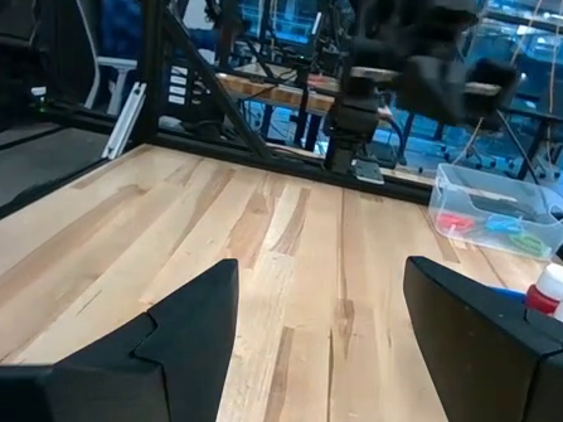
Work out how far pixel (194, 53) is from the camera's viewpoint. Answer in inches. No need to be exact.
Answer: 27 in
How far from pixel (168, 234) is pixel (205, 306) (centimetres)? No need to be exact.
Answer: 42 cm
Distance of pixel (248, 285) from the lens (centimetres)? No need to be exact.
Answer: 42 cm
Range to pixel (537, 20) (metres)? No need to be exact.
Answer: 3.54 m
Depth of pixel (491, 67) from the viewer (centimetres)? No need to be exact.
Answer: 43 cm
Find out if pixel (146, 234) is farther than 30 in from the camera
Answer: no
